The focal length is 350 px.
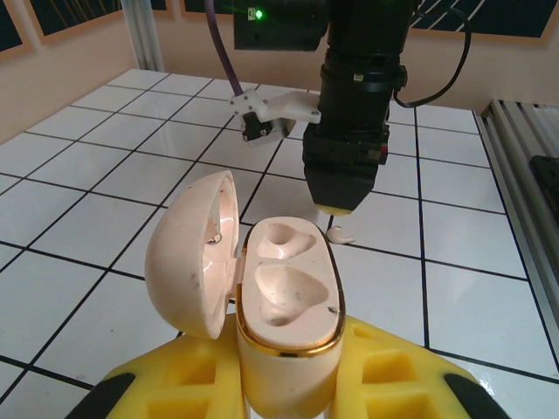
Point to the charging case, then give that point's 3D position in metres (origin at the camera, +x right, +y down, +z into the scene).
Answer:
[288,292], at (0.002, 0.018, 0.078)

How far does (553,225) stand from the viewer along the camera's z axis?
0.394m

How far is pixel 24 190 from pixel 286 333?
0.489 meters

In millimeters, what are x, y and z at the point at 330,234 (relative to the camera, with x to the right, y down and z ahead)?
(57, 25, 375)

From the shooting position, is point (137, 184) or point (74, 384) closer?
point (74, 384)

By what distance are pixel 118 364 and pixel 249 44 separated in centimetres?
25.8

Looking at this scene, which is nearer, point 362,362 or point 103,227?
point 362,362

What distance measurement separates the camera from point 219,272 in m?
0.083

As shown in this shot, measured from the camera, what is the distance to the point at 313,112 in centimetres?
28.3

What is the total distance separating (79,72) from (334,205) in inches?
22.71

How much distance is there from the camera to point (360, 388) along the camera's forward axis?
6.0cm

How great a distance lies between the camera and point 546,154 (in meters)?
0.510

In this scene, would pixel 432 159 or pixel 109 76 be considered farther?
pixel 109 76

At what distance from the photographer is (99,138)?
52.8 centimetres

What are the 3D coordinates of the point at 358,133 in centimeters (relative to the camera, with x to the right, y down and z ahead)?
(6.4, -6.2, 27.5)

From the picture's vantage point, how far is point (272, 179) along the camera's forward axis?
45.4 cm

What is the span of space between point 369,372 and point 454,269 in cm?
31.7

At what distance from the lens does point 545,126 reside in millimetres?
574
